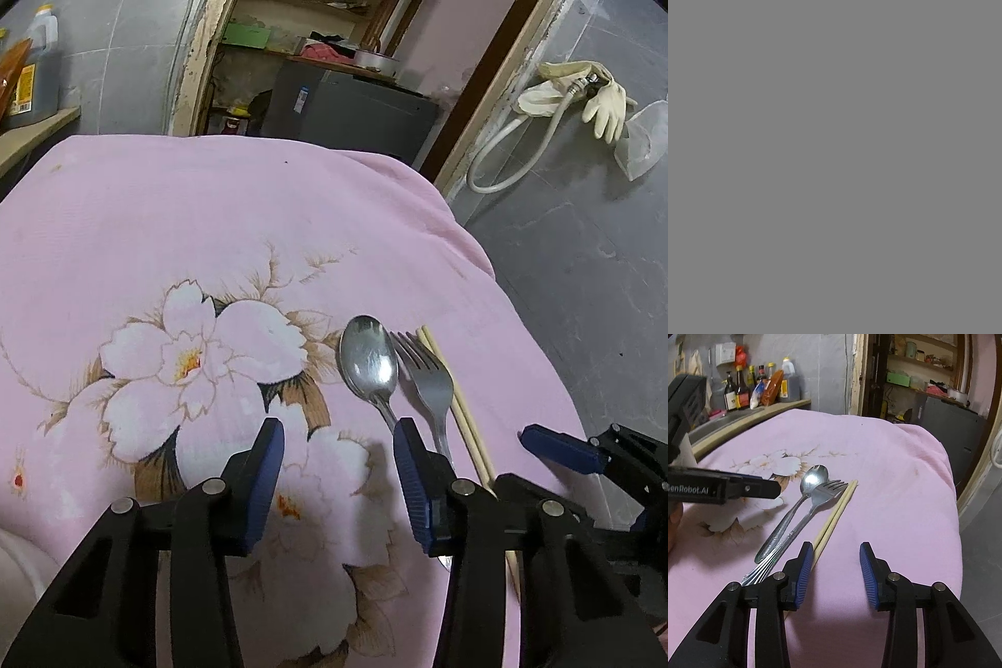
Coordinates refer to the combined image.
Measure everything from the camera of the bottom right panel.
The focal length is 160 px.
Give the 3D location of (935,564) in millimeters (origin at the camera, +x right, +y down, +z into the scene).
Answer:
(91, 57, 114)

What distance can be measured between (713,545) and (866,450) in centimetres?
26.2

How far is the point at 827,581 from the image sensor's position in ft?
0.36

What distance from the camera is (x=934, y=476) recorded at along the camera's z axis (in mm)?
210

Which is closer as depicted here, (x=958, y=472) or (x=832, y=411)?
(x=832, y=411)

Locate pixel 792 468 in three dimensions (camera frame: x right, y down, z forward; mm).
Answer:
(-60, -47, 220)

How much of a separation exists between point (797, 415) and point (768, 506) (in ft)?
1.15

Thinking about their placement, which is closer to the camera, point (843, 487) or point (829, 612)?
point (829, 612)

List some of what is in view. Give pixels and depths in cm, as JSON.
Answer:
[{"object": "wooden ledge", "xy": [774, 408], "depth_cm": 55.3}, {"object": "orange packet", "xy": [772, 387], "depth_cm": 56.7}, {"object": "big dark jug", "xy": [789, 384], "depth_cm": 57.6}]

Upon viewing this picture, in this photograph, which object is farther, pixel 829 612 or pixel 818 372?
pixel 818 372

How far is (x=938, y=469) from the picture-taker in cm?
22.1

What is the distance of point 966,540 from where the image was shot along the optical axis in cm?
67.6

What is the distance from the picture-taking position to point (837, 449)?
26.0 cm

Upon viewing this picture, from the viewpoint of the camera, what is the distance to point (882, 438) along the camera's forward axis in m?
0.29

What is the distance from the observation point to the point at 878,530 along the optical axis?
0.15 meters

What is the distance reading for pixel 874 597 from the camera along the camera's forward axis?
6.5cm

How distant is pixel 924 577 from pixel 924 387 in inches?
76.36

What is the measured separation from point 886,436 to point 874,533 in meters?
0.24
